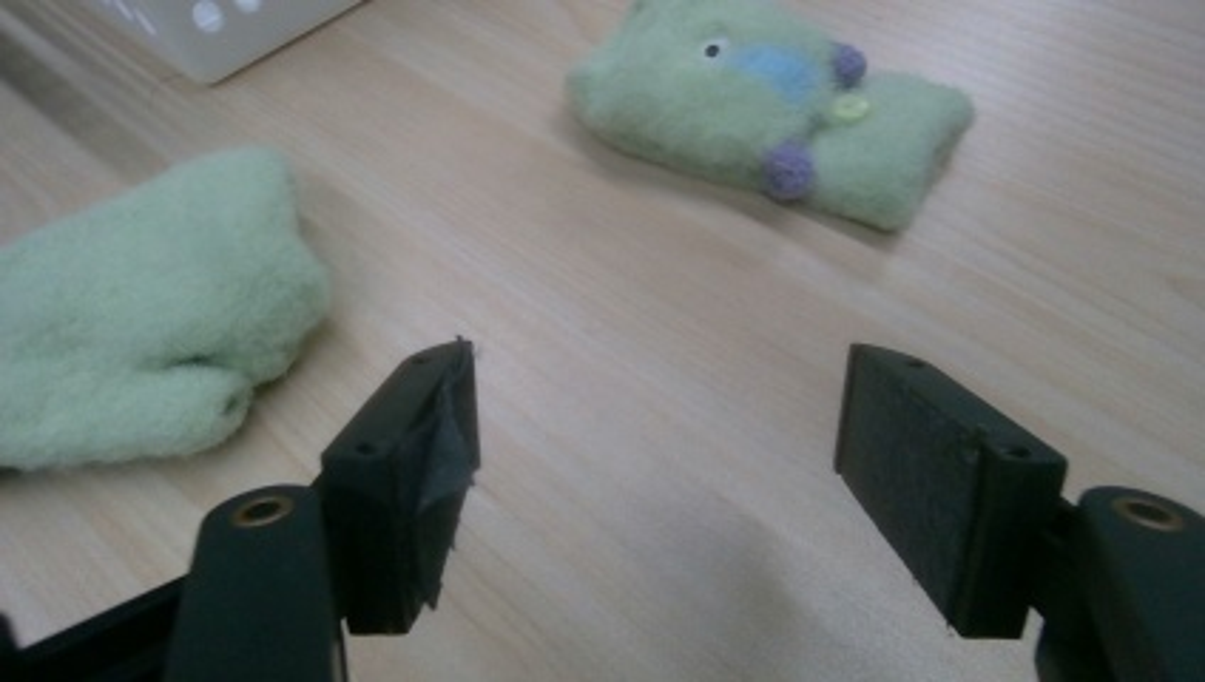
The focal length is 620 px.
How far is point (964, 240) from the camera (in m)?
0.174
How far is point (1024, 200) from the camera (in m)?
0.181
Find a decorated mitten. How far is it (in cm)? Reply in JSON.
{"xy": [774, 109], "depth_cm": 17.4}
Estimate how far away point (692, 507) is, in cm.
13.6
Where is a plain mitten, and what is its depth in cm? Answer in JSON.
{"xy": [134, 333], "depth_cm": 13.7}
